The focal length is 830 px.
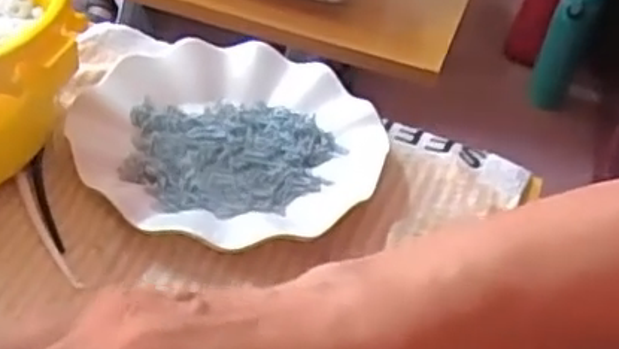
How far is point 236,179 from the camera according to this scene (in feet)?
1.599

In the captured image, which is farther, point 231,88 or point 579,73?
point 579,73

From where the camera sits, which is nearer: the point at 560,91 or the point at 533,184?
the point at 533,184

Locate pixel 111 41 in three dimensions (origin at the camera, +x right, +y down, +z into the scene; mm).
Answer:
(-143, -96, 583)

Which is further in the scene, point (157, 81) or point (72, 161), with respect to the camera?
point (157, 81)

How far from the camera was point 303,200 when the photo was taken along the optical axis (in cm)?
48.3

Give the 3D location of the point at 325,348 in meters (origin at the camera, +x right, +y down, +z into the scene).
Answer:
(0.005, 0.060, 0.289)

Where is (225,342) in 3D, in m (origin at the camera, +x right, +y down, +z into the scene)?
(-0.028, 0.055, 0.271)

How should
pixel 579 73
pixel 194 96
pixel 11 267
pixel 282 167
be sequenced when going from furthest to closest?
1. pixel 579 73
2. pixel 194 96
3. pixel 282 167
4. pixel 11 267

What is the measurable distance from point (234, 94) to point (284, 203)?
0.115 metres

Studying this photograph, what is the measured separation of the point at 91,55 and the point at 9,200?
0.154 metres

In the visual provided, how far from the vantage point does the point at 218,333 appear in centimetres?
27.3

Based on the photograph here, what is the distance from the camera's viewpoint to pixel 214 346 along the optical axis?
0.267 meters

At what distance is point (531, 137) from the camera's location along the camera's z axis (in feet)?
5.080

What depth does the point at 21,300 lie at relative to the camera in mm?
407

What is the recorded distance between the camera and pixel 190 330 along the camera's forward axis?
0.879 ft

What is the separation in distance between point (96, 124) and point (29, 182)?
0.183 ft

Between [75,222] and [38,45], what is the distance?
10.2cm

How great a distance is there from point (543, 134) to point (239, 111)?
1.108 metres

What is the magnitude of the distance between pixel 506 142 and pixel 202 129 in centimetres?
110.1

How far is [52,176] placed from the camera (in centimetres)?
46.7

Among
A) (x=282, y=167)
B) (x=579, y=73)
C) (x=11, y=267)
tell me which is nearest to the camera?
(x=11, y=267)

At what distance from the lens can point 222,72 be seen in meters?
0.568
